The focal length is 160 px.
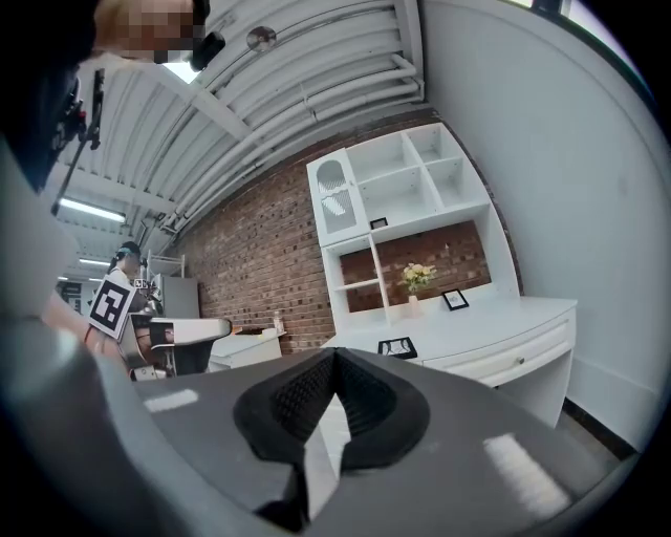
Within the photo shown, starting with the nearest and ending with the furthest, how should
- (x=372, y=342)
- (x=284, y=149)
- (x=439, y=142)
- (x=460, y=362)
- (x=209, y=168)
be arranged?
(x=460, y=362), (x=372, y=342), (x=439, y=142), (x=284, y=149), (x=209, y=168)

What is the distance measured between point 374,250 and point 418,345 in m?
0.50

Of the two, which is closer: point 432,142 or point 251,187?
point 432,142

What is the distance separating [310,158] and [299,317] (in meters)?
1.52

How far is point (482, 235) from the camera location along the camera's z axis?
763 millimetres

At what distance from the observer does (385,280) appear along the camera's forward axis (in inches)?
42.20

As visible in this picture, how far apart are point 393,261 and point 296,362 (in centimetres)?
106.9

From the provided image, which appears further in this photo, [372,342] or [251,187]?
[251,187]

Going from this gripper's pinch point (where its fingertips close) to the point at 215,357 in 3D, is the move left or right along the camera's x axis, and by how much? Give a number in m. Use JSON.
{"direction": "left", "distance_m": 0.766}

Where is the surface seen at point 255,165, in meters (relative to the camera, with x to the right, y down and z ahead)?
(-0.906, -1.180, 1.454)

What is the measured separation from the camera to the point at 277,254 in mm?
1402

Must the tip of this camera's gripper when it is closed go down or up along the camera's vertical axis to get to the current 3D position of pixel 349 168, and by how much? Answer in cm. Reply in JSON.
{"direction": "up", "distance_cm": 69.3}

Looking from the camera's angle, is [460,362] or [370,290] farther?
[370,290]

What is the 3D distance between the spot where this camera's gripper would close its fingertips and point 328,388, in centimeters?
3.0

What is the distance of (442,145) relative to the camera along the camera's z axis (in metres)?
0.79

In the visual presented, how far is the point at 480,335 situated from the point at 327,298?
0.97 m

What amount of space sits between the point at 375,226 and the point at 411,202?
0.30 meters

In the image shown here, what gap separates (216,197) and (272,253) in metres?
1.46

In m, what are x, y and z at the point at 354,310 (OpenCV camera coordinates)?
(0.128, 0.284, 1.120)

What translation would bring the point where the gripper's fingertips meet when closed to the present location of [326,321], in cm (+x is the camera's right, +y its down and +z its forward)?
(-7.4, 32.9, 107.8)

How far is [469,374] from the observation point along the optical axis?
0.32 metres

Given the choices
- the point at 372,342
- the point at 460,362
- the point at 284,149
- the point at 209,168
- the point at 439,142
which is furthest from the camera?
the point at 209,168

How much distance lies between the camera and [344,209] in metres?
0.88

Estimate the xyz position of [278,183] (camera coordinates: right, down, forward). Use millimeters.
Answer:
(-624, -942, 1506)

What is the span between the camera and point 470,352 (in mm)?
328

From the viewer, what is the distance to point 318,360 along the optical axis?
90mm

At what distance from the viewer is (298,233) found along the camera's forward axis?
4.417ft
